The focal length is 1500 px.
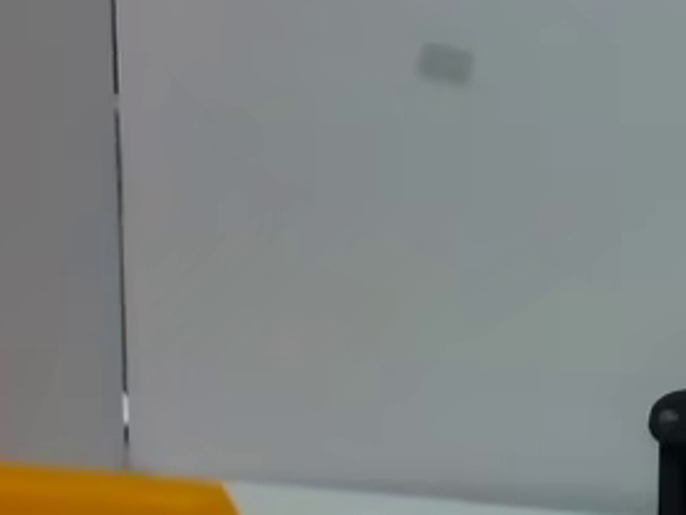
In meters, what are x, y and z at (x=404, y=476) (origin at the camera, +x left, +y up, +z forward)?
(-0.038, -0.136, 0.926)

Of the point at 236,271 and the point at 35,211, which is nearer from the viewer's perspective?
the point at 35,211

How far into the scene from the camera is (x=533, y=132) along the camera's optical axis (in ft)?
2.83

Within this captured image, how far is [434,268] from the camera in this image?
89.1 cm

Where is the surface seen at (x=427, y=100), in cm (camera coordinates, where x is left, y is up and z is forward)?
(-4.8, 9.0, 87.0)

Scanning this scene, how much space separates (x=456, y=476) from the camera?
3.015ft

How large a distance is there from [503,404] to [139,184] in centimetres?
25.5

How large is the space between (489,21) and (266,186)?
0.538 ft

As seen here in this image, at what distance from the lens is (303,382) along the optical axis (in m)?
0.92

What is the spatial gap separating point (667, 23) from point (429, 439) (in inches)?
11.21

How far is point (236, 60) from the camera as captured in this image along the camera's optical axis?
88.6 centimetres

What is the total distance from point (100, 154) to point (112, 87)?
4.1 centimetres

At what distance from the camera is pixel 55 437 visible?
0.86 metres

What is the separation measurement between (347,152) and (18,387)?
23.0 centimetres

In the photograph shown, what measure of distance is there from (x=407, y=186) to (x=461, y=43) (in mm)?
89

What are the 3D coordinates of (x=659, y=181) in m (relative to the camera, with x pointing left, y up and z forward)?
(-0.181, 0.043, 0.854)

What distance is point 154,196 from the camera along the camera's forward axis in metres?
0.92

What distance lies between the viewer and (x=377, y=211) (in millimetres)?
890

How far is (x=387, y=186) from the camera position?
886 mm

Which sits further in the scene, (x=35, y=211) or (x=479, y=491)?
(x=479, y=491)
